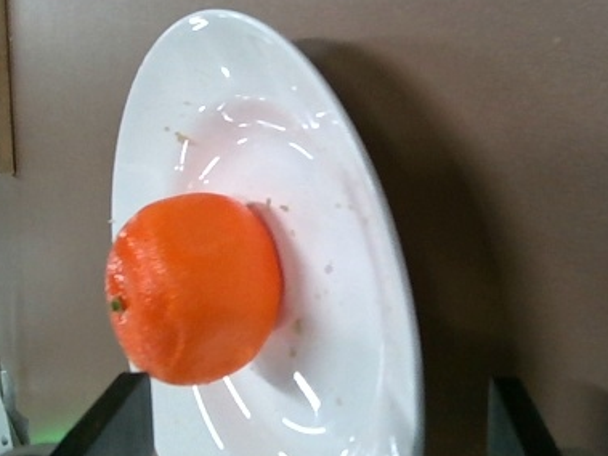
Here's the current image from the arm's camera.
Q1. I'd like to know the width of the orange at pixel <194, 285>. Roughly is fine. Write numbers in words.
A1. three inches

